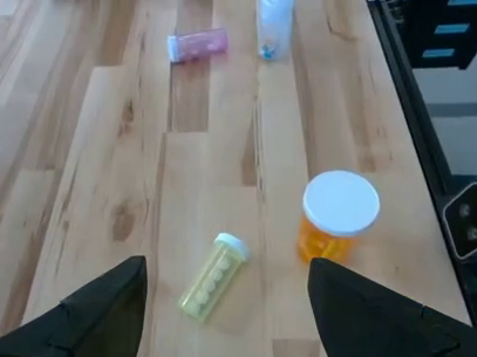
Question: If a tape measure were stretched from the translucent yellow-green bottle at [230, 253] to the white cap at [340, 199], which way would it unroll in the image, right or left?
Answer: right

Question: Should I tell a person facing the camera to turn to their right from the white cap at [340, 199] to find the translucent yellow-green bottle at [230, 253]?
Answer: yes

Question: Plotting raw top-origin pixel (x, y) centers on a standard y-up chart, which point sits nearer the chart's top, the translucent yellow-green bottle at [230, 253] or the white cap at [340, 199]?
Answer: the translucent yellow-green bottle

